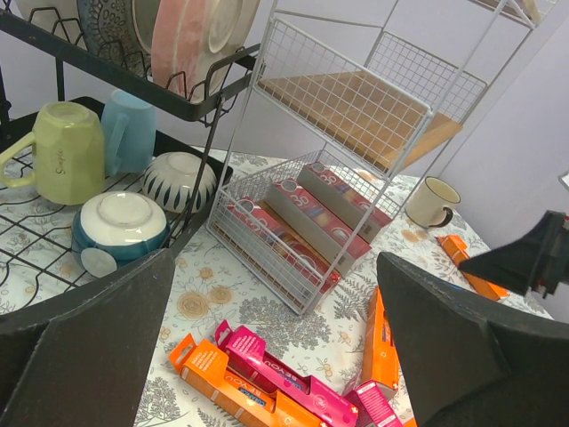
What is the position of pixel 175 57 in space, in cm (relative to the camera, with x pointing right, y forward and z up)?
(-8.5, 28.9, 13.3)

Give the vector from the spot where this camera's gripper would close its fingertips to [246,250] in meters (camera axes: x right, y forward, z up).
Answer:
(-0.043, 0.359, -0.031)

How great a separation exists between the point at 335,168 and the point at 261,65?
1.436 ft

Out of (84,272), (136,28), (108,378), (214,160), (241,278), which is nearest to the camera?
(108,378)

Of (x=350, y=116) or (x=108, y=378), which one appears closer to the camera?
(x=108, y=378)

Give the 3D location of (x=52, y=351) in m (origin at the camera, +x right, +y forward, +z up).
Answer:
(-0.046, 0.071, -0.028)

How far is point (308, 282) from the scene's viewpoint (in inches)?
17.95

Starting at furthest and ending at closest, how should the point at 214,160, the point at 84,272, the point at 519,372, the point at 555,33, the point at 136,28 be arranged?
the point at 555,33 → the point at 214,160 → the point at 84,272 → the point at 136,28 → the point at 519,372

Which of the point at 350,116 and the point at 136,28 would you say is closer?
the point at 136,28

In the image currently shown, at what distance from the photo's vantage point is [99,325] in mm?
89

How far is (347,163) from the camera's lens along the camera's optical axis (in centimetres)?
87.0

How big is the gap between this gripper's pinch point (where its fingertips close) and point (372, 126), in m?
0.261

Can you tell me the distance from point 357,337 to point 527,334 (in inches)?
18.23

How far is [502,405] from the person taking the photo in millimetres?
68

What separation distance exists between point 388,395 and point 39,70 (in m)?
0.669

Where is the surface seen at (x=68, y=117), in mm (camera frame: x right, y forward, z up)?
(-242, 399, 114)

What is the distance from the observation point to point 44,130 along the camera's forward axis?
392mm

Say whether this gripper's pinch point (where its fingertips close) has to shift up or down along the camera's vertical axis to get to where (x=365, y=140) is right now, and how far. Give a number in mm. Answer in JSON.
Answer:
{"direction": "up", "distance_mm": 97}

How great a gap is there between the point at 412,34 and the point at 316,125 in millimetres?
490

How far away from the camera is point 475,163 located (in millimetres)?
929

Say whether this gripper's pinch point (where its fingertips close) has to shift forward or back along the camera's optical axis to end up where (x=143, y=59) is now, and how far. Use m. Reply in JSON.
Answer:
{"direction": "forward", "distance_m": 0.179}

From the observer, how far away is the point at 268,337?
17.43 inches

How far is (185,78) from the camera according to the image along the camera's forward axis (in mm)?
325

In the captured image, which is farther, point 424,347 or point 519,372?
point 424,347

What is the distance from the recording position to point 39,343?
0.220 ft

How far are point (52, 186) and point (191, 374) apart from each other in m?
0.286

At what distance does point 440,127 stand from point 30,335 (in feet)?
1.767
